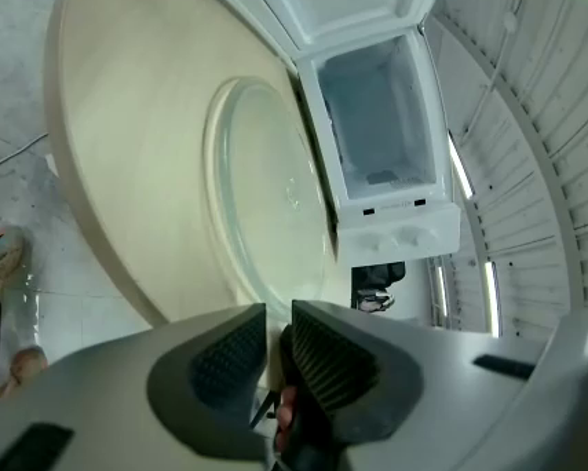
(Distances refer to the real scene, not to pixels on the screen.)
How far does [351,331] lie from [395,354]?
0.020 m

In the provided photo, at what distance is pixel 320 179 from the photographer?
433mm

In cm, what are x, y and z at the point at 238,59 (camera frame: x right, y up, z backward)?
(-5.3, 17.2, -15.6)

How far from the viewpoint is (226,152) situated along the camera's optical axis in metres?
0.133

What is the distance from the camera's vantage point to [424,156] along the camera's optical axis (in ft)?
1.211

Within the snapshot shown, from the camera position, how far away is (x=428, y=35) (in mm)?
2167

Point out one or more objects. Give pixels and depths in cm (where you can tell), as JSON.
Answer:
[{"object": "plate", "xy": [252, 192]}, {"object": "microwave", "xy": [379, 116], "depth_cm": 52.7}]

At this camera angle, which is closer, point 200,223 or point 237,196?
point 200,223

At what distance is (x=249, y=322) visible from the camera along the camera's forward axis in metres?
0.099

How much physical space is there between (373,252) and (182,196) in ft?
1.293

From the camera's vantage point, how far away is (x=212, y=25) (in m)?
0.115

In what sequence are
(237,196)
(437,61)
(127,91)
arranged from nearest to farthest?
(127,91) → (237,196) → (437,61)

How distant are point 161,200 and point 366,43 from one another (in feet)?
1.373

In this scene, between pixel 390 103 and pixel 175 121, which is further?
pixel 390 103

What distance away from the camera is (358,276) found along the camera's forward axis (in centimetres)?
217.2

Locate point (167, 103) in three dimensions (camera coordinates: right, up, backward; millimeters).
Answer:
(-68, 68, -85)

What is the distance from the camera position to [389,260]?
0.420 m

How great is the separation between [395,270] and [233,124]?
7.634 feet
